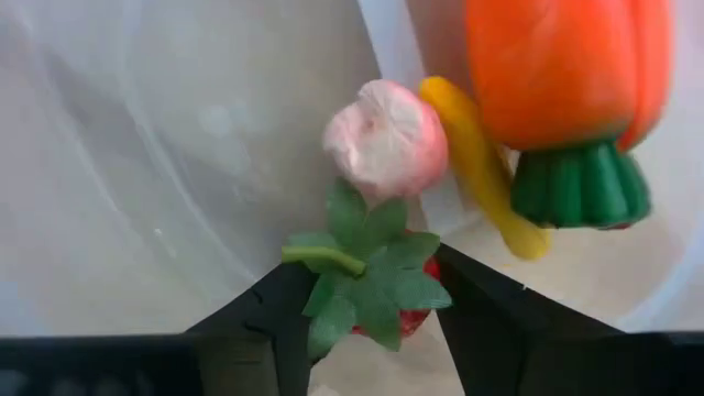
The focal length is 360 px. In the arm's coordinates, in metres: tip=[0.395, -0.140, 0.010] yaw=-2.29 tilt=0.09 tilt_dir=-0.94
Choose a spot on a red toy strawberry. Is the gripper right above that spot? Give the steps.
Red toy strawberry: at (374, 279)
Spot straight below the gripper: (385, 260)
Error right in the image ≈ -0.005 m
Error up in the image ≈ 0.004 m
Image right, in the arm's axes = (cos(yaw), sin(yaw)) = (cos(-2.29), sin(-2.29)) = (-0.659, -0.752)
Image up, in the arm's axes = (-sin(yaw), cos(yaw)) = (0.752, -0.659)
Move = error right × image right + error up × image up = -0.005 × (-0.659, -0.752) + 0.004 × (0.752, -0.659) = (0.006, 0.001) m
Target = tip + move = (0.395, -0.140) + (0.006, 0.001) = (0.401, -0.139) m
Distance to move = √(0.006² + 0.001²) = 0.006 m
Lined up (within 0.02 m)? 0.006 < 0.02, so yes
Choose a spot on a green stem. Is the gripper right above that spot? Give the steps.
Green stem: at (581, 185)
Spot straight below the gripper: (385, 260)
Error right in the image ≈ 0.044 m
Error up in the image ≈ 0.028 m
Image right, in the arm's axes = (cos(yaw), sin(yaw)) = (cos(-2.29), sin(-2.29)) = (-0.659, -0.752)
Image up, in the arm's axes = (-sin(yaw), cos(yaw)) = (0.752, -0.659)
Move = error right × image right + error up × image up = 0.044 × (-0.659, -0.752) + 0.028 × (0.752, -0.659) = (-0.008, -0.052) m
Target = tip + move = (0.395, -0.140) + (-0.008, -0.052) = (0.387, -0.192) m
Distance to move = √((-0.008)² + (-0.052)²) = 0.053 m
Lined up (within 0.02 m)? 0.053 ≥ 0.02, so no
